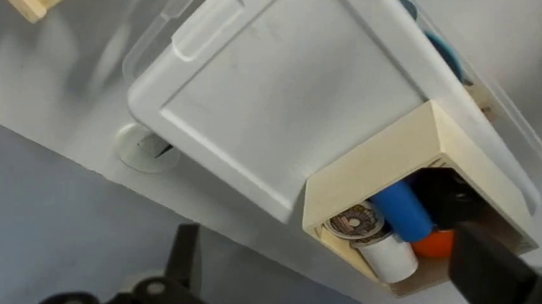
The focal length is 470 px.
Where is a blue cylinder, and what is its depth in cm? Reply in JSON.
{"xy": [396, 201], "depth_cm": 35.4}
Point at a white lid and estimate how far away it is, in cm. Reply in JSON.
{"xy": [299, 61], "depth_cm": 34.3}
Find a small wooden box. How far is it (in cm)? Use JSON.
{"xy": [424, 141], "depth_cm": 32.9}
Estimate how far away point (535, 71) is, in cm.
45.7
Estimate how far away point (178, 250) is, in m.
0.136
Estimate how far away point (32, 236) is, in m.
0.484
